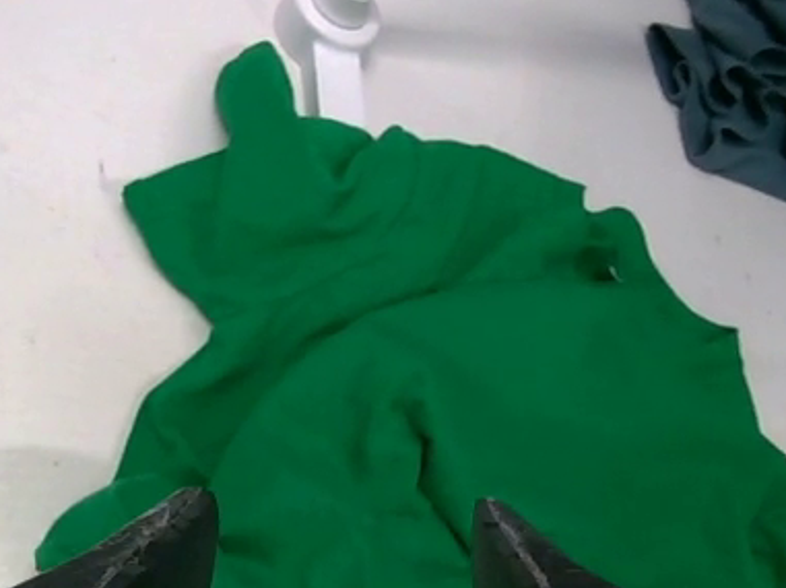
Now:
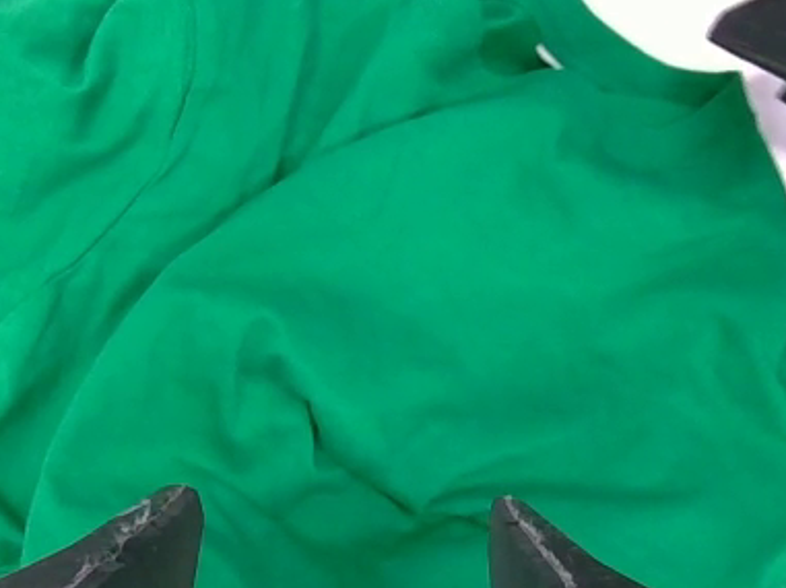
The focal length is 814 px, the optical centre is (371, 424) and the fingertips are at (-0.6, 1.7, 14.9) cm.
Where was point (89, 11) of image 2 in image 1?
[351, 146]
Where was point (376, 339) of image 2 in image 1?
[481, 414]
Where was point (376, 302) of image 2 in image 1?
[487, 390]
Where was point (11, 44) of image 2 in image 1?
[311, 146]
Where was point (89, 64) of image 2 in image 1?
[348, 175]
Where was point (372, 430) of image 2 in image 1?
[466, 476]
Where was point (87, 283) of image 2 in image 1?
[294, 313]
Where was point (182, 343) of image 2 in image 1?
[360, 370]
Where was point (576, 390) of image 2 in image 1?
[604, 500]
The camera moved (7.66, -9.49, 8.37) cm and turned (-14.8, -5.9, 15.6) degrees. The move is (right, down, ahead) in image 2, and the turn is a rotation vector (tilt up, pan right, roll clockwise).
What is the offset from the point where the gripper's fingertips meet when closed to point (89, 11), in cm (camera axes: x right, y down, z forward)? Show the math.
In image 1: (351, 146)
Lens distortion: small
Without the rotation = (351, 146) rotated by (14.8, 5.9, -15.6) degrees = (322, -108)
Shift in x = 322 - 89 = 233 px
Pixels from centre = 322 - 371 = -49 px
Depth = (focal length * move right - pixels from centre * move ahead) / shift = (814 * 7.66 - (-49) * 8.37) / 233 = (6235.24 - (-410.13)) / 233 = 6645.37 / 233 = 28.5 cm
Right of the camera: about -10.0 cm
Down from the camera: about -14.6 cm
Offset = (right, down, depth) - fingertips = (-10.0, -14.6, 28.5) - (-0.6, 1.7, 14.9) = (-9.4, -16.3, 13.6) cm
Is that point where the fingertips would close? no
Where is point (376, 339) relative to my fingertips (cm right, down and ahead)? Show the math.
In image 1: (481, 414)
Lens distortion: small
Without the rotation = (481, 414) rotated by (14.8, 5.9, -15.6) degrees = (537, 155)
Shift in y = 155 - 339 = -184 px
Pixels from centre = 155 - 424 = -269 px
Depth = (focal length * move down - pixels from centre * move ahead) / shift = (814 * (-9.49) - (-269) * 8.37) / (-184) = (-7724.86 - (-2251.53)) / (-184) = -5473.33 / (-184) = 29.7 cm
Right of the camera = (x - centre x) * depth / focal length = (376 - 371) * 29.7 / 814 = 0.2 cm
Down from the camera = (y - centre y) * depth / focal length = (339 - 424) * 29.7 / 814 = -3.1 cm
Offset = (right, down, depth) - fingertips = (0.2, -3.1, 29.7) - (-0.6, 1.7, 14.9) = (0.8, -4.8, 14.8) cm
Is that point where the fingertips would close? no
